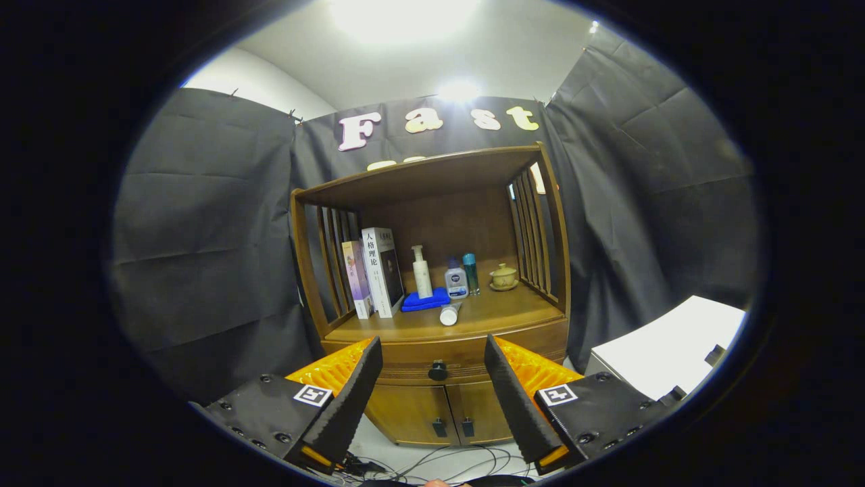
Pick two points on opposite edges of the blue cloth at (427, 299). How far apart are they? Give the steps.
Real span ≈ 12.9 cm
Edge pixels: (403, 304), (448, 295)
Apparent span = √((448 - 403)² + (304 - 295)²) = 46 px
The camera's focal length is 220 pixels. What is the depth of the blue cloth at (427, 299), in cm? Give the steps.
Depth = focal length × real span / apparent span = 220 × 12.9 / 46 = 61.7 cm
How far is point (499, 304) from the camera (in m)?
0.533
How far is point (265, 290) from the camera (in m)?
0.766
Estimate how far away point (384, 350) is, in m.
0.407
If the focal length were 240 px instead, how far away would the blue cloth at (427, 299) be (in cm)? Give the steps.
Depth = focal length × real span / apparent span = 240 × 12.9 / 46 = 67.3 cm
